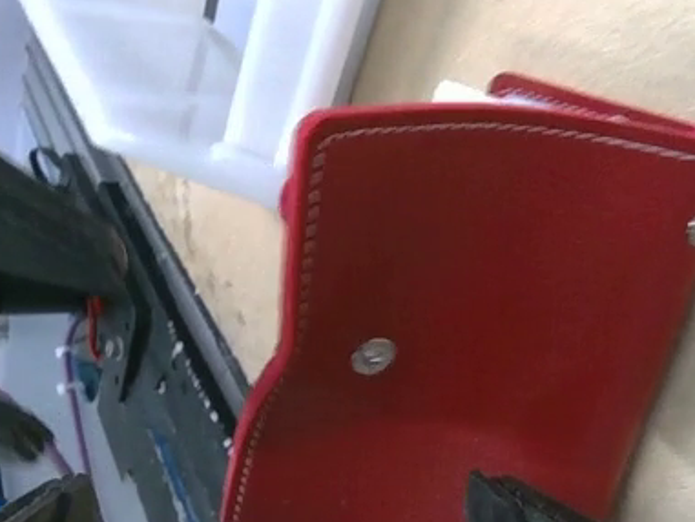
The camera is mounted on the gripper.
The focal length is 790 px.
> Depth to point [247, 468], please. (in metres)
Approximately 0.161 m.
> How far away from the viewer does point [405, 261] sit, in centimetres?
Maybe 14.2 cm.
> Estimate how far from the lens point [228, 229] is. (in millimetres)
Its depth is about 355 mm.
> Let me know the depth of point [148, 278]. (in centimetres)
Depth: 44.3 cm.
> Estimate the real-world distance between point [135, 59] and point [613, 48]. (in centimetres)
I'd say 17.4 cm.
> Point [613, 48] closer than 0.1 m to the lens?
No.
